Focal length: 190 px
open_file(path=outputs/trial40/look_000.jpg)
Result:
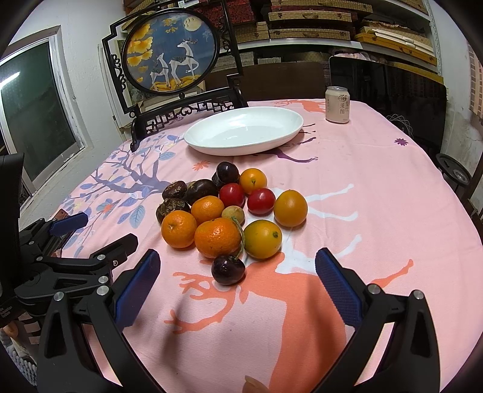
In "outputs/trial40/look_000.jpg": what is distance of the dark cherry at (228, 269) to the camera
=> 0.141 m.
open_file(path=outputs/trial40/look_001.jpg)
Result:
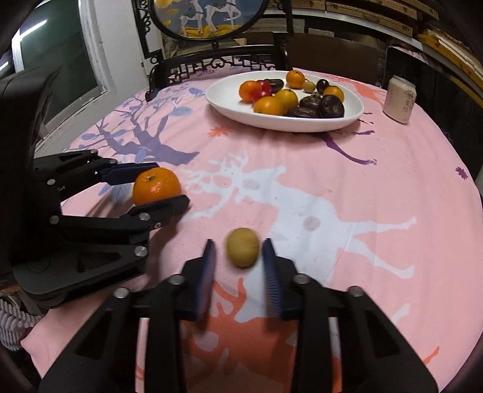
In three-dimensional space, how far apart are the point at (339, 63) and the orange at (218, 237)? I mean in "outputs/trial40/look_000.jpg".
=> 1.164 m.
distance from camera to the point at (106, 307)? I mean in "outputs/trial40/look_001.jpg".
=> 0.053 m.
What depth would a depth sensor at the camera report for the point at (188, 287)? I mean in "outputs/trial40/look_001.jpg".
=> 0.077 m.
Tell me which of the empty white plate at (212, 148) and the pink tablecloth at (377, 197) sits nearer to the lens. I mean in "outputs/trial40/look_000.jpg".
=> The pink tablecloth.
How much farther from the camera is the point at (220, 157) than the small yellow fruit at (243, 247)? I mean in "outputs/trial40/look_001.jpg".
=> 0.084 m.
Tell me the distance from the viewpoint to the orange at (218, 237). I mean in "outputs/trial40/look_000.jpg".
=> 0.159 m.
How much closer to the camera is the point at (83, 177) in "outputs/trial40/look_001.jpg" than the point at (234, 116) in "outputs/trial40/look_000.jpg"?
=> 0.355 m.
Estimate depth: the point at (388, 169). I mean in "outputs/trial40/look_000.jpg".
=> 0.222 m.
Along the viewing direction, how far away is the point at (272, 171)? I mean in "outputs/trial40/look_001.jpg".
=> 0.175 m.
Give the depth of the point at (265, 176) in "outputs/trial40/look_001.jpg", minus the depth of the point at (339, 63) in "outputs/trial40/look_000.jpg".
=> -0.576 m.
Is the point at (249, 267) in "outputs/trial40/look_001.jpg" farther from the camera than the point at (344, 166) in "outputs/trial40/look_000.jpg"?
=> No.
